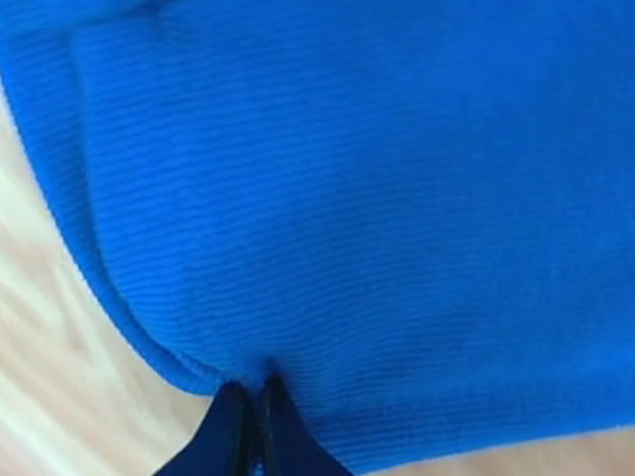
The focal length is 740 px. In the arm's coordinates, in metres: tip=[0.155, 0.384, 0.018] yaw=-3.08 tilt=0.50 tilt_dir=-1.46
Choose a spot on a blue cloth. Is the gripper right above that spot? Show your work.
Blue cloth: pixel (488, 146)
Going straight down, the gripper lands at: (255, 406)
Offset right in the picture ≈ 0.039 m
Offset up in the picture ≈ 0.053 m
Picture right, in the arm's axes = (cos(yaw), sin(yaw)) = (cos(-3.08), sin(-3.08)) = (-0.998, -0.062)
Picture up, in the arm's axes = (-sin(yaw), cos(yaw)) = (0.062, -0.998)
Move = offset right × picture right + offset up × picture up = 0.039 × (-0.998, -0.062) + 0.053 × (0.062, -0.998) = (-0.036, -0.055) m
New position = tip + move = (0.155, 0.384) + (-0.036, -0.055) = (0.119, 0.329) m
Length of the move = √((-0.036)² + (-0.055)²) = 0.066 m
Lined up (within 0.02 m)? 0.066 ≥ 0.02, so no
